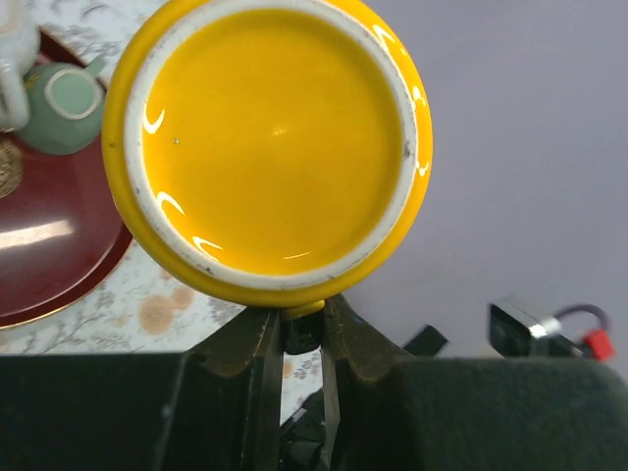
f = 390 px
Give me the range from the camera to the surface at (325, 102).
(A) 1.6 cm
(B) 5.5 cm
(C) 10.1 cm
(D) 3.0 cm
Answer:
C
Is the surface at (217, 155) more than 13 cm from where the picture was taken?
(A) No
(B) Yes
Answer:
A
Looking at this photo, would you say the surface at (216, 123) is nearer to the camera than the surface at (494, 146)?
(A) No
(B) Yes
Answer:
B
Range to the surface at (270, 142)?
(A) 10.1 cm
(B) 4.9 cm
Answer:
A
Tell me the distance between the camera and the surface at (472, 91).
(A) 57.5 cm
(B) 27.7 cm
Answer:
A
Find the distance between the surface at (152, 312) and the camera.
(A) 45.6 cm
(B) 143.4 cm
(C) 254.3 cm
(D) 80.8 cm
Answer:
A
